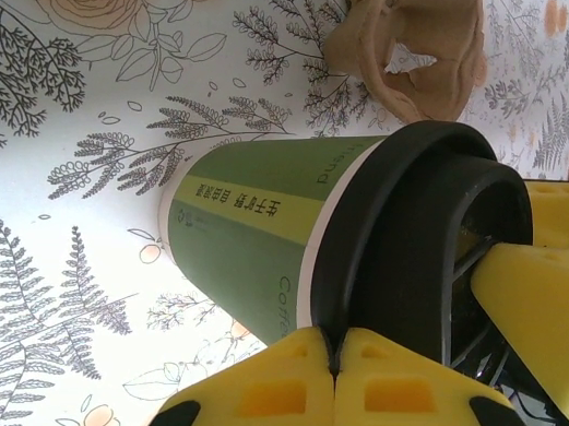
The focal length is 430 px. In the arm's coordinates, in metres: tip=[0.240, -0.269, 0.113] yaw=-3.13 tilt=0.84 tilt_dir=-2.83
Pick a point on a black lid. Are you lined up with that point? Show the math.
Black lid: at (409, 240)
Spot straight below the gripper: (268, 318)
Offset right in the picture ≈ 0.015 m
Offset up in the picture ≈ 0.025 m
Picture right, in the arm's axes = (cos(yaw), sin(yaw)) = (cos(-3.13), sin(-3.13)) = (-1.000, -0.012)
Picture up, in the arm's axes = (-sin(yaw), cos(yaw)) = (0.012, -1.000)
Move = offset right × picture right + offset up × picture up = 0.015 × (-1.000, -0.012) + 0.025 × (0.012, -1.000) = (-0.015, -0.025) m
Target = tip + move = (0.240, -0.269) + (-0.015, -0.025) = (0.225, -0.294) m
Length of the move = √((-0.015)² + (-0.025)²) = 0.029 m
Lined up (within 0.02 m)? 0.029 ≥ 0.02, so no
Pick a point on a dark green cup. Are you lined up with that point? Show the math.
Dark green cup: at (250, 222)
Spot straight below the gripper: (268, 318)
Offset right in the picture ≈ 0.007 m (measured in the arm's xy plane; from this camera angle, the point appears left of the landing spot)
Offset up in the picture ≈ 0.022 m
Picture right, in the arm's axes = (cos(yaw), sin(yaw)) = (cos(-3.13), sin(-3.13)) = (-1.000, -0.012)
Picture up, in the arm's axes = (-sin(yaw), cos(yaw)) = (0.012, -1.000)
Move = offset right × picture right + offset up × picture up = 0.007 × (-1.000, -0.012) + 0.022 × (0.012, -1.000) = (-0.007, -0.022) m
Target = tip + move = (0.240, -0.269) + (-0.007, -0.022) = (0.233, -0.291) m
Length of the move = √((-0.007)² + (-0.022)²) = 0.023 m
Lined up (within 0.02 m)? 0.023 ≥ 0.02, so no
